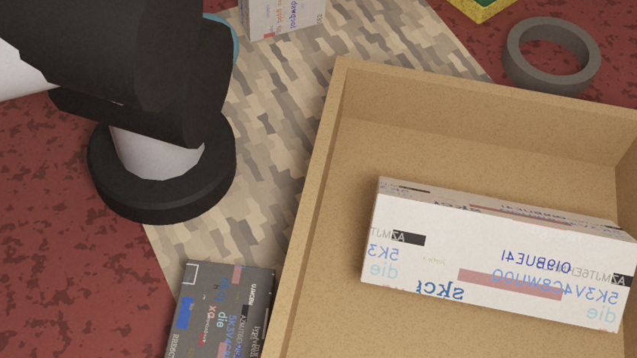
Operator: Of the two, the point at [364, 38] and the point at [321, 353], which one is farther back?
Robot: point at [364, 38]
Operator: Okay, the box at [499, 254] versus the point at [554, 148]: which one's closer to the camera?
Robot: box at [499, 254]
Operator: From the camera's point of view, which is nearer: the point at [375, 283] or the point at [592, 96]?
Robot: point at [375, 283]
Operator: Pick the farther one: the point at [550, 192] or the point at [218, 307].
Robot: point at [550, 192]
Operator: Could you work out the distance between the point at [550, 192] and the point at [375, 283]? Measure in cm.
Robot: 22.6
